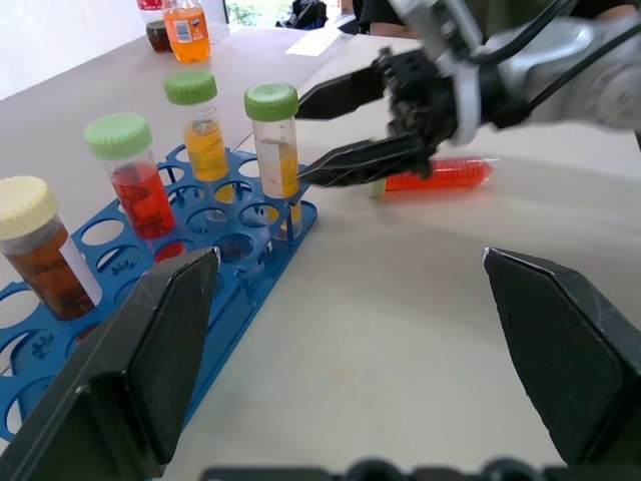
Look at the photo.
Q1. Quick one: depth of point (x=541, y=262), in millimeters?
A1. 81 millimeters

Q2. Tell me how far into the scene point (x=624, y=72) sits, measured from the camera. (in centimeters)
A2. 21.4 centimeters

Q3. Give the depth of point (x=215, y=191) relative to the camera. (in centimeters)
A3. 29.8 centimeters

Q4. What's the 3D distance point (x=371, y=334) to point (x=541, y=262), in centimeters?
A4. 17.9 centimeters

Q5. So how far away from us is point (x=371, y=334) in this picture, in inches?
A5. 9.9 inches

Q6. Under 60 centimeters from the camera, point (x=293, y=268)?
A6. Yes

